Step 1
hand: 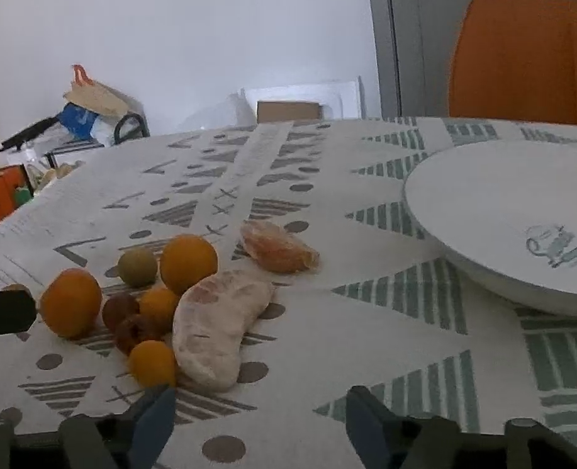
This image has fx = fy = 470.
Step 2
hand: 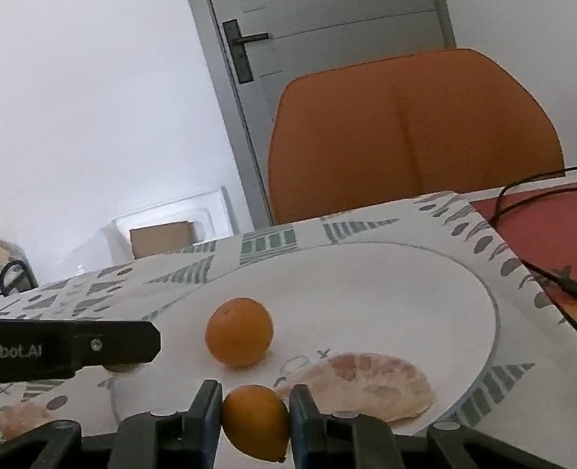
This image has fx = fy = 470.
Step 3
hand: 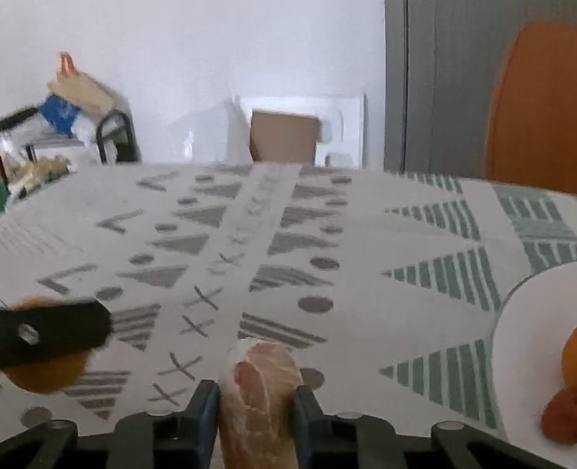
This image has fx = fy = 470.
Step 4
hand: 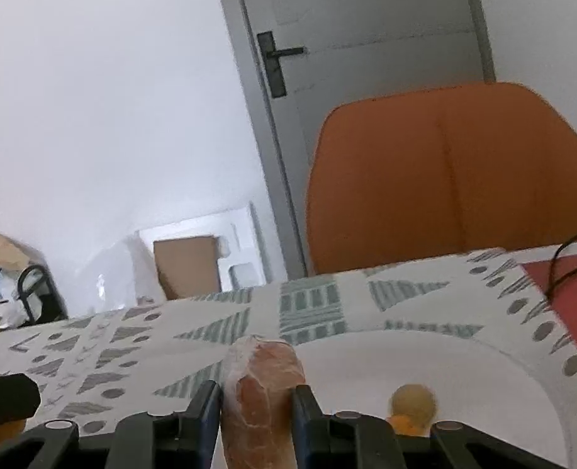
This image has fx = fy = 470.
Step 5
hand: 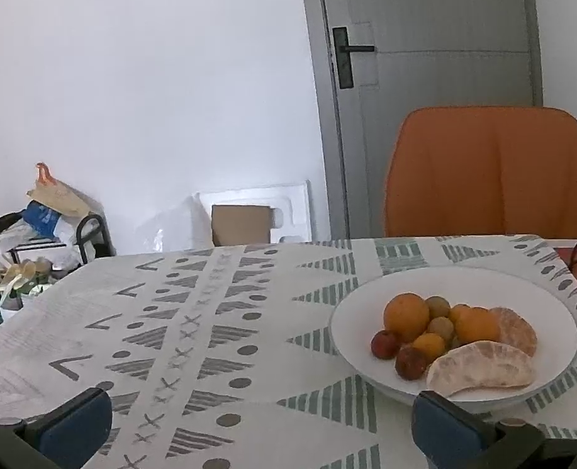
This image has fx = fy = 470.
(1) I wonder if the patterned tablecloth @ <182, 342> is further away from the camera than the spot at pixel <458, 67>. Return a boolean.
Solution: false
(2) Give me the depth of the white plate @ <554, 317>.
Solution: The camera is 34.8 cm from the white plate @ <554, 317>.
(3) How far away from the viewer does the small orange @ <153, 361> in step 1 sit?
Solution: Somewhere near 21.6 cm.
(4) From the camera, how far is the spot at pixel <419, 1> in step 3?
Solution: Somewhere near 135.0 cm.
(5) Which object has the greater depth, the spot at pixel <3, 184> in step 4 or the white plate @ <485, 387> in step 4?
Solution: The spot at pixel <3, 184> in step 4 lies farther out.
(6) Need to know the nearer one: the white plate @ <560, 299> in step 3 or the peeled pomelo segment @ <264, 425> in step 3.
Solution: The peeled pomelo segment sits closer.
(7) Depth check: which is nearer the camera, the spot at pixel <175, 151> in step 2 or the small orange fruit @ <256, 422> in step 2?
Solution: Looks like the small orange fruit @ <256, 422> in step 2.
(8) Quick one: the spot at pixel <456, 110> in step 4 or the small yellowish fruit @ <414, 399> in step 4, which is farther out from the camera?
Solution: The spot at pixel <456, 110> in step 4 is the farther one.
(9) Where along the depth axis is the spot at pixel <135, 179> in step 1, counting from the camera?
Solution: I'd estimate 49.1 cm.
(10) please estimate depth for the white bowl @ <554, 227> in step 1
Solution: Approximately 29.0 cm.
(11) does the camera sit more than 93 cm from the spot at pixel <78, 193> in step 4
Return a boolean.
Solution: true
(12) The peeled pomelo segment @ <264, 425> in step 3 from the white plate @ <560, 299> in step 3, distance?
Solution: Close to 17.7 cm.
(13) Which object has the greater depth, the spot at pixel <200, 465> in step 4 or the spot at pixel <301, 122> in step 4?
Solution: I think the spot at pixel <301, 122> in step 4.
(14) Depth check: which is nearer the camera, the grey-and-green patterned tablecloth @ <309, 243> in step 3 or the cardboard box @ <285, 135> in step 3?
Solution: The grey-and-green patterned tablecloth is nearer the lens.
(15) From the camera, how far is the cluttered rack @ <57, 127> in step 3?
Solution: Somewhere near 163.2 cm.
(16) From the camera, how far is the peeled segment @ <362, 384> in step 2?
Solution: Close to 21.2 cm.
